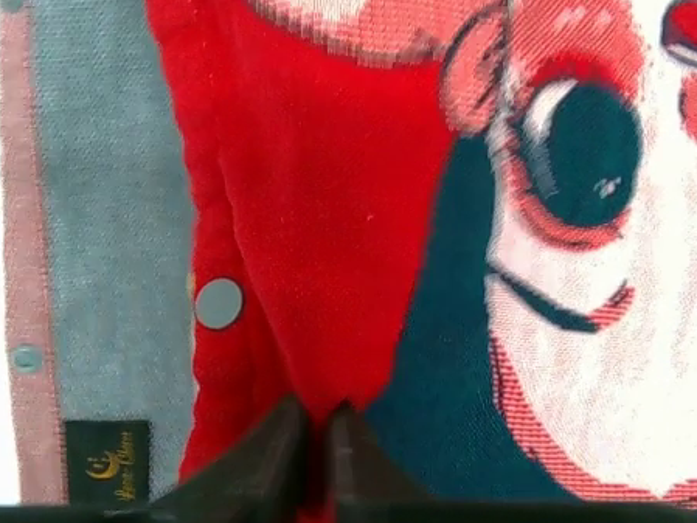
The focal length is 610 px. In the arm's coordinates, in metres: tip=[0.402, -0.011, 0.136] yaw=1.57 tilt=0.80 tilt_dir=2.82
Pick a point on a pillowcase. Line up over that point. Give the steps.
Pillowcase: at (309, 196)
Where the gripper would land: (315, 409)
Offset right in the picture ≈ 0.001 m
Offset up in the picture ≈ 0.052 m
Picture right, in the arm's axes = (cos(yaw), sin(yaw)) = (cos(1.57), sin(1.57)) = (0.001, 1.000)
Picture up, in the arm's axes = (-sin(yaw), cos(yaw)) = (-1.000, 0.001)
Move = offset right * picture right + offset up * picture up = 0.001 * (0.001, 1.000) + 0.052 * (-1.000, 0.001) = (-0.052, 0.001) m
Goal = tip + move = (0.402, -0.011) + (-0.052, 0.001) = (0.350, -0.010) m
Length of the move = sqrt((-0.052)^2 + 0.001^2) = 0.052 m
Lined up before the move (within 0.02 m)? 0.052 >= 0.02, so no
